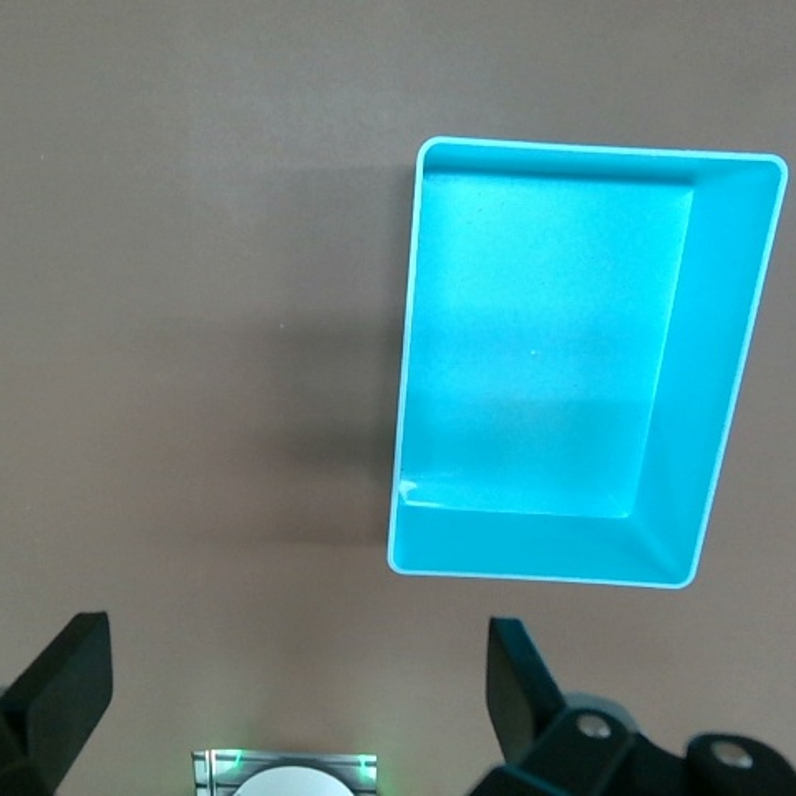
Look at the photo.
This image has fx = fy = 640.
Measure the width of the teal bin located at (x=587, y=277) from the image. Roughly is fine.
25 centimetres.
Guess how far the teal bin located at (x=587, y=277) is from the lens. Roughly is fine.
53 centimetres.
